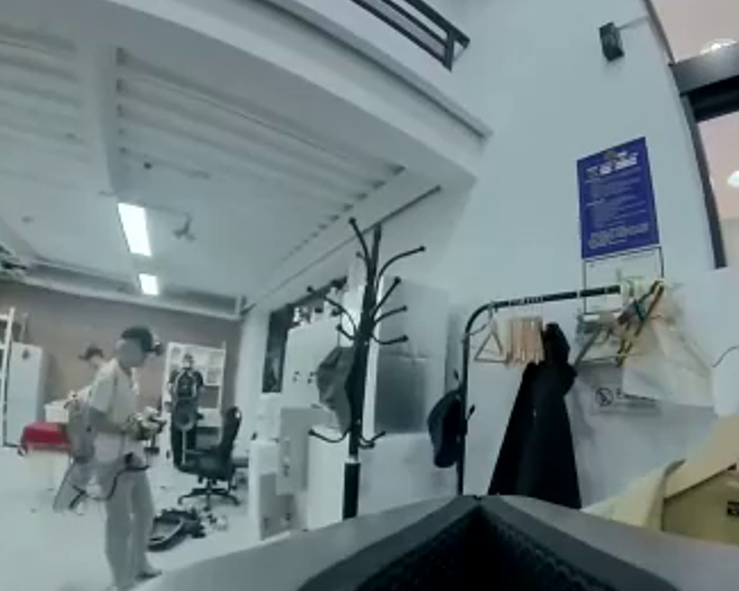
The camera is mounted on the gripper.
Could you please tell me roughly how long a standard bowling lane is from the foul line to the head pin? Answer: It is 60 feet, or about 18.3 metres, from the foul line to the head pin.
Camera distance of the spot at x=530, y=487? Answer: 0.76 metres
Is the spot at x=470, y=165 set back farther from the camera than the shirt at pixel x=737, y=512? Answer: yes
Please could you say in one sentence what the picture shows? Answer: The picture shows a white-walled workspace with people on the left and a coat stand and clothes rail nearer the camera.
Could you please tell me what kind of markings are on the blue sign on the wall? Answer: The blue sign has lines of white text printed on it.
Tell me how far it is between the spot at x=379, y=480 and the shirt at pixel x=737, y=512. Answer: 1.21 metres
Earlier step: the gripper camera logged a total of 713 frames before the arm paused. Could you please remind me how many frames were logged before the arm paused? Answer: The camera logged 713 frames before the arm paused.
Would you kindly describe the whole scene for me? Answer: This is a bright indoor room with white walls, a ribbed ceiling and ceiling lights. On the left, a person in a light top and a cap stands holding something, with an office chair and other people farther back. A coat stand and a clothes rail with hangers and a dark garment are nearer the camera.
